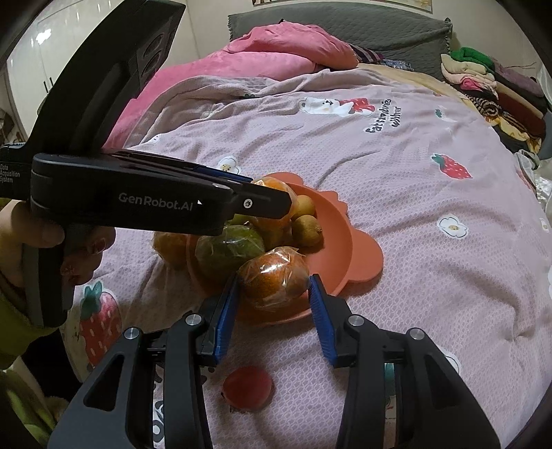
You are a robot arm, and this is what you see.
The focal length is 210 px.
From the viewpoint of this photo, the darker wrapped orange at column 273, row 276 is 10.3 cm away.
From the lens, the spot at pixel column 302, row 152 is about 25.5 cm away.
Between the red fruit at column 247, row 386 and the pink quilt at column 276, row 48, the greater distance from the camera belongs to the pink quilt.
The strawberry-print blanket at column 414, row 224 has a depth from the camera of 16.0 cm.
